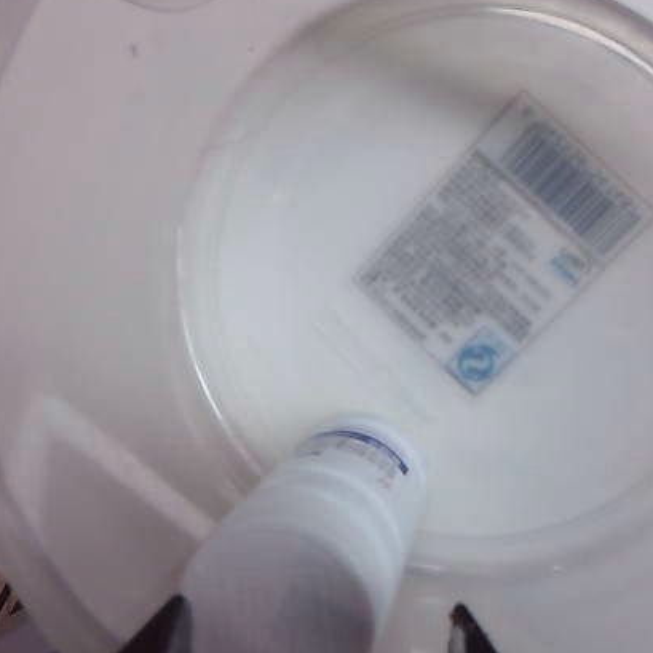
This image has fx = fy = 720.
Teleop check — nudging the hand 0.07 meters forward, would it still be short of the printed paper label at (x=506, y=245)? (Y/N)
=> Y
Tell me which way, left or right, the TCP should go for the printed paper label at (x=506, y=245).
=> right
How far is the printed paper label at (x=506, y=245) displaced vertically from the end effector's aim, in the end effector frame?
=> up 0.008 meters
